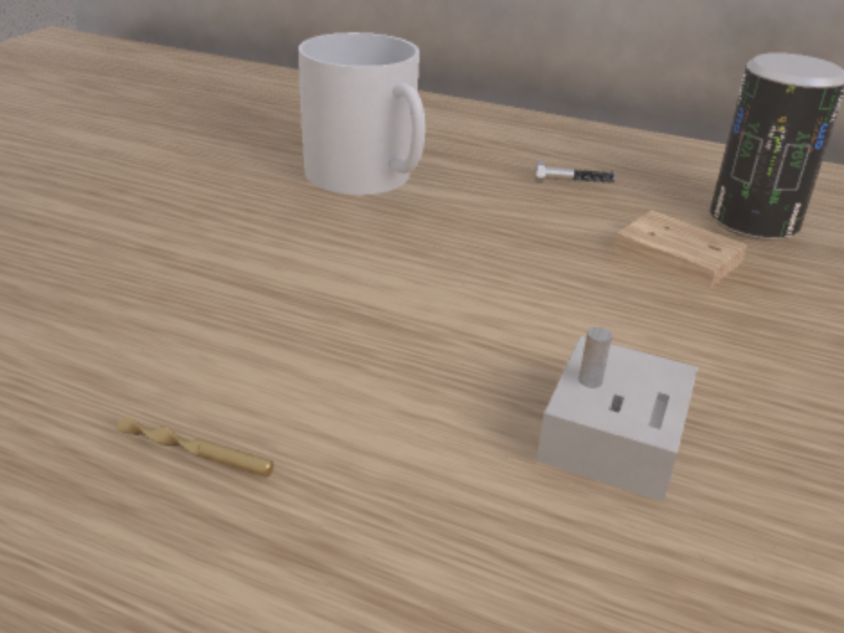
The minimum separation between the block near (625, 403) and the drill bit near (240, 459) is 12.6 cm.
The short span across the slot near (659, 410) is 0.6 cm.
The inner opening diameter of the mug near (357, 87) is 8.6 cm.
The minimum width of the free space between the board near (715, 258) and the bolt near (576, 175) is 6.7 cm.
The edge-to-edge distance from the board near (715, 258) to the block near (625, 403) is 14.0 cm.
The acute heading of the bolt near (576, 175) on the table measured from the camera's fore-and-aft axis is 88°.
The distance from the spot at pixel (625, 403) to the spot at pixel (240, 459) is 18.4 cm.
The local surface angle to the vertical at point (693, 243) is 90°.
